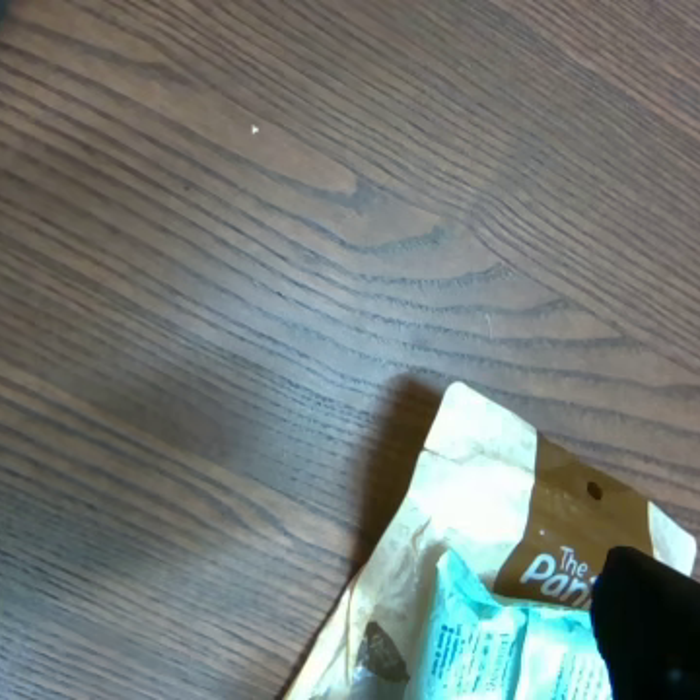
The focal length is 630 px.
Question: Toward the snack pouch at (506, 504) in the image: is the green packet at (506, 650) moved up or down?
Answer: up

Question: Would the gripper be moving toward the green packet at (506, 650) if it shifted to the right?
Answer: yes

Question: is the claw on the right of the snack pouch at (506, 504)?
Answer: no

